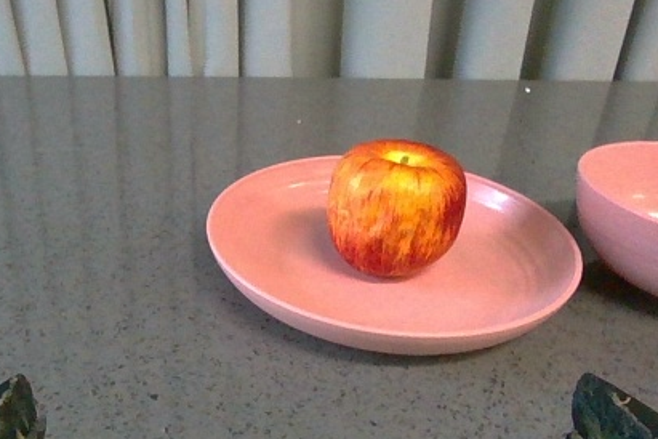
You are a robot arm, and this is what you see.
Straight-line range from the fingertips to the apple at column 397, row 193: 21.6 centimetres.
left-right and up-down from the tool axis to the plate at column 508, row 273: Right: 13.8 centimetres, down: 11.3 centimetres.
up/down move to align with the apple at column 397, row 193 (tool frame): Down: 5.8 centimetres.
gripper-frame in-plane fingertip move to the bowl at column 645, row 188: Right: 24.1 centimetres, down: 9.1 centimetres.
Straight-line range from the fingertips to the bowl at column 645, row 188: 37.6 centimetres.
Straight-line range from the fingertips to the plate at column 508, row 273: 27.7 centimetres.
